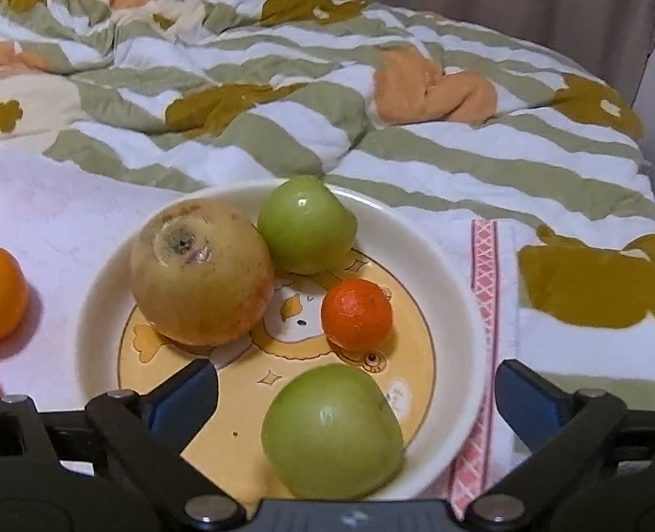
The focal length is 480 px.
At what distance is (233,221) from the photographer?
224mm

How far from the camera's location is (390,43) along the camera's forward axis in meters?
0.869

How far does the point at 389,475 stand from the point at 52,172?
0.345 m

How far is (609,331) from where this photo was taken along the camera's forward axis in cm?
38.3

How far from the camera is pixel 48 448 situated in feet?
0.226

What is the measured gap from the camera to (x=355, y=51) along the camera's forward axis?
0.856m

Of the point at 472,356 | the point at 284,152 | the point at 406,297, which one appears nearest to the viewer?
the point at 472,356

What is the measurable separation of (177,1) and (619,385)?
3.643ft

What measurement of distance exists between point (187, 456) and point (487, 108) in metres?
0.731

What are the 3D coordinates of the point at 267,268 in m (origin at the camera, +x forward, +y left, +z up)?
(0.231, 0.028, -0.001)

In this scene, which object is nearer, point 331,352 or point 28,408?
point 28,408

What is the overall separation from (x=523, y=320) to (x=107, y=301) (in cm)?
34.9

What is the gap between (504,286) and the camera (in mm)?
287

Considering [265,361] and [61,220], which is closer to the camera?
[265,361]

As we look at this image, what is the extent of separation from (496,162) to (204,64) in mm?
541

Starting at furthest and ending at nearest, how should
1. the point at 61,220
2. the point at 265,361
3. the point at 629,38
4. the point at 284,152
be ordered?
1. the point at 629,38
2. the point at 284,152
3. the point at 61,220
4. the point at 265,361

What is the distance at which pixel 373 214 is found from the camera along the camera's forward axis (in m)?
0.281

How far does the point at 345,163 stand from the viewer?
0.679 m

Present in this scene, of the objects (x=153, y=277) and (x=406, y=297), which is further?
(x=406, y=297)

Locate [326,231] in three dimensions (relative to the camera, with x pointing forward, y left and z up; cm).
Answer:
(25.0, 0.1, 1.8)

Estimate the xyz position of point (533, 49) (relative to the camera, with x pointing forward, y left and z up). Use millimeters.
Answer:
(984, -472, 501)

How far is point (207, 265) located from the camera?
209mm

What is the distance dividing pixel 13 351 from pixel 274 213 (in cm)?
17.2
